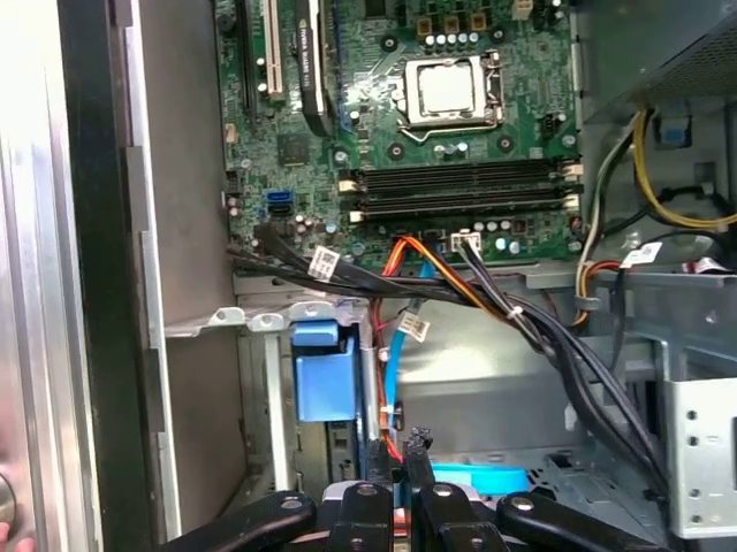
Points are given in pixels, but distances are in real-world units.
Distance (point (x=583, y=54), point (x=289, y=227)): 24 centimetres
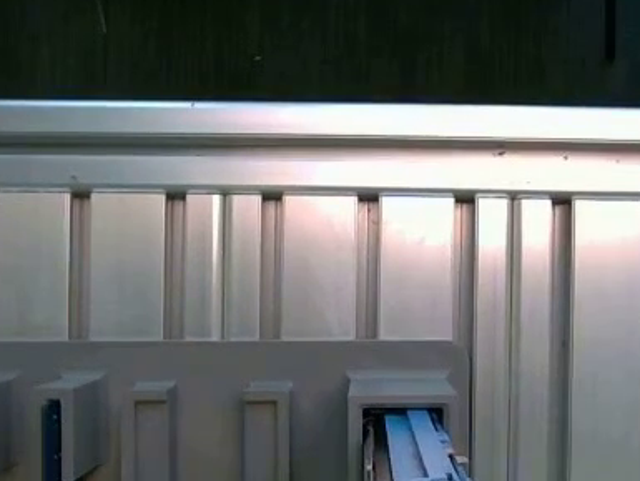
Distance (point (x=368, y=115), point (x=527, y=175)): 7 centimetres
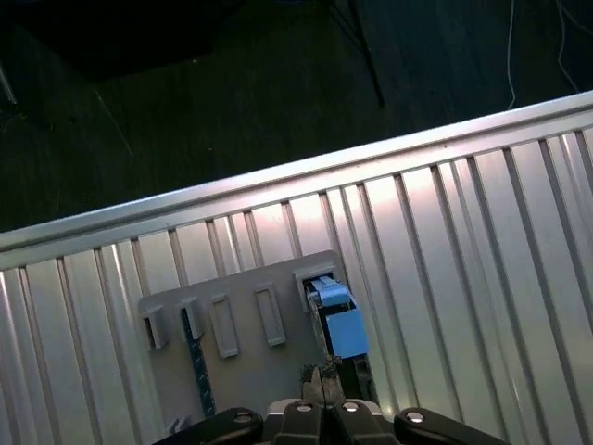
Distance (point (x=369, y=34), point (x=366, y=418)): 135 centimetres
